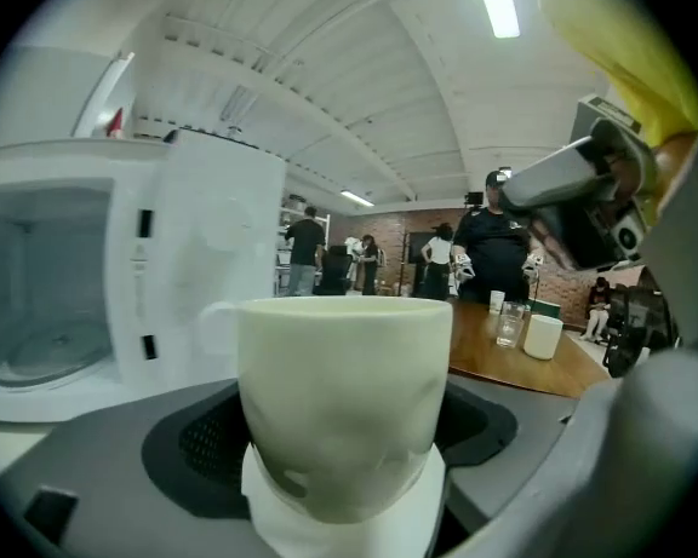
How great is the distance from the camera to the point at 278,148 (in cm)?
285.1

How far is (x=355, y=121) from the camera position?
222.5cm

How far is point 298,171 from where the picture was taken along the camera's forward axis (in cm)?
363.5

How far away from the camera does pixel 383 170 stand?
3.422m

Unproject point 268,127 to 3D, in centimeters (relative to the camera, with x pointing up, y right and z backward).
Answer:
(239.1, -124.3, -226.3)

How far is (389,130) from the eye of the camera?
92.73 inches

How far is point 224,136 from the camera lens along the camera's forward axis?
7.360 feet

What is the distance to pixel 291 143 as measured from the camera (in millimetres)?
2740

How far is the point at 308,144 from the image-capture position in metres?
2.806

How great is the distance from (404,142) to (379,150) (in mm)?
503

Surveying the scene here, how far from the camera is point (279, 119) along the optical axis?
6.910ft

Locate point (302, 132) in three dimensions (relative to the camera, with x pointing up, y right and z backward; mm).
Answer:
(2380, -736, -2467)

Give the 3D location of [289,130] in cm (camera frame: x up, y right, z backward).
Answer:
(238.5, -93.6, -238.2)
